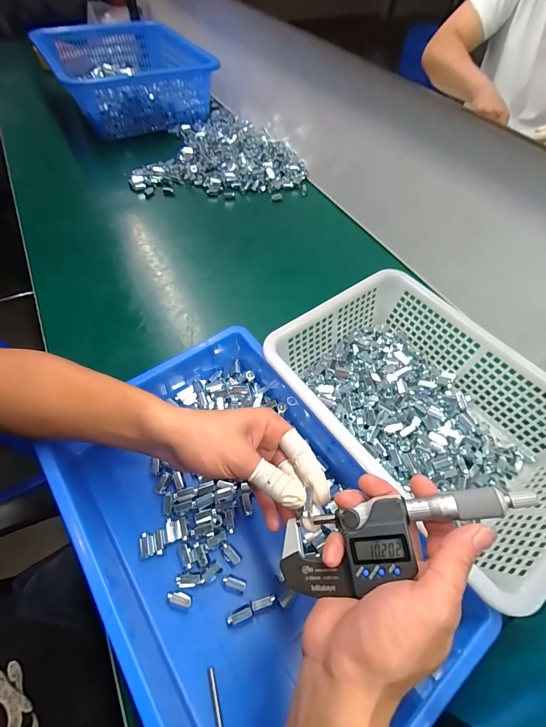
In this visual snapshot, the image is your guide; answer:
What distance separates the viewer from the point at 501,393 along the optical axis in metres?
0.39

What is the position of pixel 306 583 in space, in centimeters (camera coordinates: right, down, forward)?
(2.3, 15.1, 22.5)

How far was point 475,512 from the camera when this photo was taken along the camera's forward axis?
0.20 m

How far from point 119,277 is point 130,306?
7.3cm

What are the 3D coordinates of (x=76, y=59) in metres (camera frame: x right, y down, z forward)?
(-0.543, -0.839, 0.906)

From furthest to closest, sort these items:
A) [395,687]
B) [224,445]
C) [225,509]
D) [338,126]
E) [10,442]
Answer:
[10,442]
[338,126]
[225,509]
[224,445]
[395,687]

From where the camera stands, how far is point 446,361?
0.43 m

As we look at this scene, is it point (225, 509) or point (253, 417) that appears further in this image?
point (225, 509)

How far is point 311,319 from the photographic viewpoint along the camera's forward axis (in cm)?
38.7

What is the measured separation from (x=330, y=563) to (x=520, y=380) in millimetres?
309

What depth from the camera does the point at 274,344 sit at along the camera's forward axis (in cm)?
36.9

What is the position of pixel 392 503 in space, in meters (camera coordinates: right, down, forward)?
(0.078, 0.091, 0.214)

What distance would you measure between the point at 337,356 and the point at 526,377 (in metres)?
0.21

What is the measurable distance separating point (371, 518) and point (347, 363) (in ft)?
0.75

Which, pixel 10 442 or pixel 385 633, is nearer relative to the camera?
pixel 385 633

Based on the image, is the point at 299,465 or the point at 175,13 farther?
the point at 175,13

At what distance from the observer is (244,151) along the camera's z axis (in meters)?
0.73

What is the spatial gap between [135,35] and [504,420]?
1.29 metres

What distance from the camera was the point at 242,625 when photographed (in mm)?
288

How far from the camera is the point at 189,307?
1.701 ft

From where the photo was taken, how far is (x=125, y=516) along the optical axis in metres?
0.33

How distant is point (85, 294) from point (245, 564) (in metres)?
0.46

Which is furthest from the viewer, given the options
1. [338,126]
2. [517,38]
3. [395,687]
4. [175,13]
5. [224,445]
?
[175,13]
